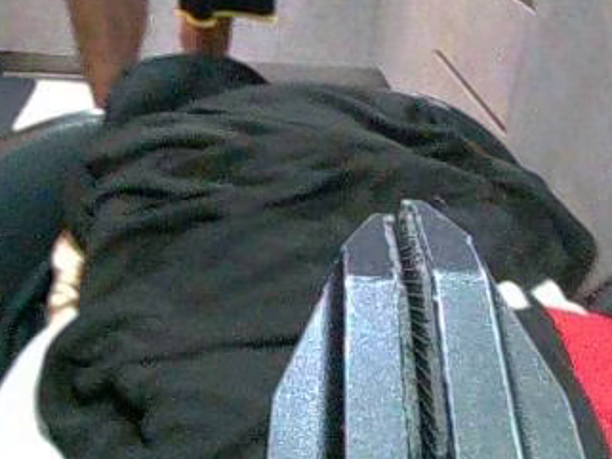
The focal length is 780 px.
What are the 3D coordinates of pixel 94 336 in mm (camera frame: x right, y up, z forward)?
(-77, -38, 283)

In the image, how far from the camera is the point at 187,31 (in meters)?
1.164

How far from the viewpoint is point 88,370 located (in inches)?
10.83

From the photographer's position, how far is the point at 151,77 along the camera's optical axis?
1.288ft

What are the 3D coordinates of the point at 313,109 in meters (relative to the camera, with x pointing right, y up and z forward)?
(0.004, 0.064, 0.407)

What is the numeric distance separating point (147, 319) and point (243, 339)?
3.7 centimetres

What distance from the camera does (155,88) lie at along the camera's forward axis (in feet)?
1.278

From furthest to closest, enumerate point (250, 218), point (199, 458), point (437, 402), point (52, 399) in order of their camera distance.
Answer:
point (250, 218)
point (52, 399)
point (199, 458)
point (437, 402)

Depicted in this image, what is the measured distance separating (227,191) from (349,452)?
271 mm

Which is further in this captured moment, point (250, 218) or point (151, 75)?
point (151, 75)

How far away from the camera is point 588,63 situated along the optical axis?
40.14 inches

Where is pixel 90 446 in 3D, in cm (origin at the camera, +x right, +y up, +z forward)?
(-7.0, -6.9, 25.6)

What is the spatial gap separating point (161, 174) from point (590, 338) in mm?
193

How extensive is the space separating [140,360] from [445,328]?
0.671 feet

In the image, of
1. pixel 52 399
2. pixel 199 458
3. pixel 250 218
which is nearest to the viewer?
pixel 199 458

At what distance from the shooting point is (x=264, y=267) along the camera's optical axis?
0.310 meters

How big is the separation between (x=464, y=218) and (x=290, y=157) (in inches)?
3.30

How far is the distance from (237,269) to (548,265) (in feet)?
0.541

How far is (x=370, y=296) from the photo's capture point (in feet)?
0.287

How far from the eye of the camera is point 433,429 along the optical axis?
0.075 meters

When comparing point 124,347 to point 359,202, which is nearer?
point 124,347

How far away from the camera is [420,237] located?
96 mm
